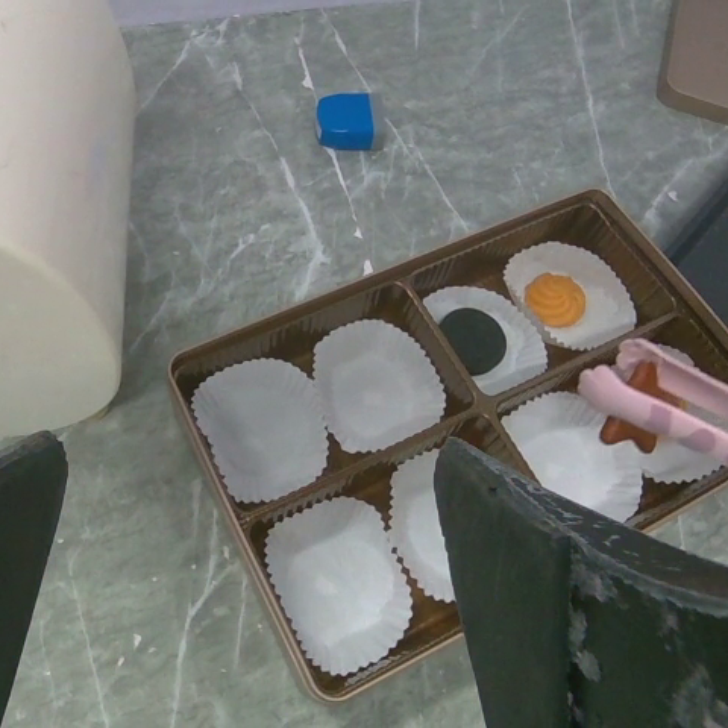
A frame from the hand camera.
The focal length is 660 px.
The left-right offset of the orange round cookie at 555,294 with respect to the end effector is 199 millimeters to the right.
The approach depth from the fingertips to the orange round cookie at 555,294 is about 246 millimeters.
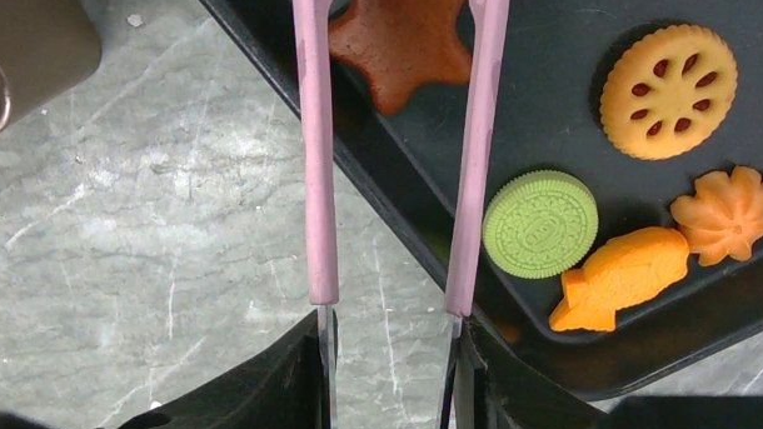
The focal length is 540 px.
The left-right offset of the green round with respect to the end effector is 52 millimeters to the right.
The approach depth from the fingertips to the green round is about 60 millimeters.
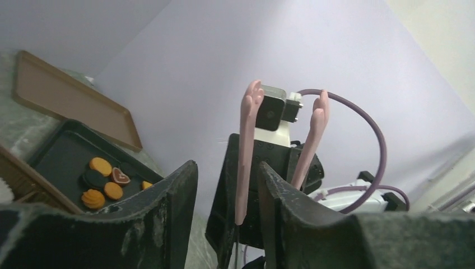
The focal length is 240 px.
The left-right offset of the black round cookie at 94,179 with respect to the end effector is 276 millimeters to the left.
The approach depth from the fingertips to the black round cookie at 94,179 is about 149 millimeters.
